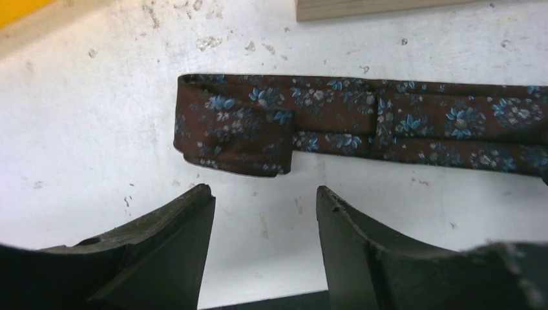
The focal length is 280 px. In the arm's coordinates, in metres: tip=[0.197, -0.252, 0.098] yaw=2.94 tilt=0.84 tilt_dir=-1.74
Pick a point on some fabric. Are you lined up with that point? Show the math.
Fabric: pixel (250, 117)
Going straight down, the gripper lands at: (268, 180)
Offset right in the image ≈ -0.011 m
Offset up in the image ≈ 0.042 m
Image right, in the arm's axes = (cos(yaw), sin(yaw)) = (cos(2.94), sin(2.94)) = (-0.980, 0.200)
Image up, in the arm's axes = (-sin(yaw), cos(yaw)) = (-0.200, -0.980)
Move = offset right × image right + offset up × image up = -0.011 × (-0.980, 0.200) + 0.042 × (-0.200, -0.980) = (0.002, -0.043) m
New position = tip + move = (0.197, -0.252) + (0.002, -0.043) = (0.199, -0.295) m
Distance to move = √(0.002² + (-0.043)²) = 0.043 m
Lined up (within 0.02 m)? 0.043 ≥ 0.02, so no
